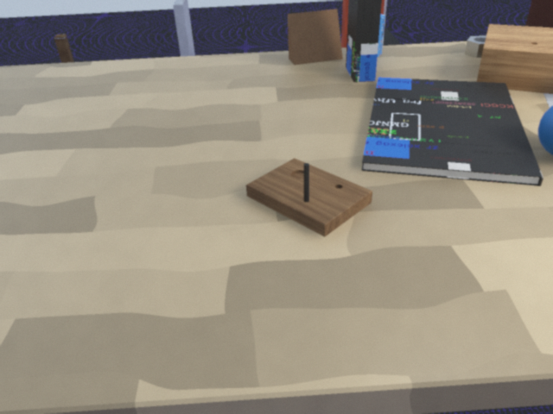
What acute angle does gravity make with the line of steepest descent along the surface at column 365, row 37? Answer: 0 deg
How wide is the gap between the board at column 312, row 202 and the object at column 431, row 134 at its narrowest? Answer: 0.038m
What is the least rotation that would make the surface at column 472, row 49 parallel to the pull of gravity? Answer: 0 deg
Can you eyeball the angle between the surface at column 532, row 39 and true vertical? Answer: 89 deg
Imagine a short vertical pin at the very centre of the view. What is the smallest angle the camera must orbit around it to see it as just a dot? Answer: 55 deg
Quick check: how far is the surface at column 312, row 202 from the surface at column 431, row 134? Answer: 0.175m
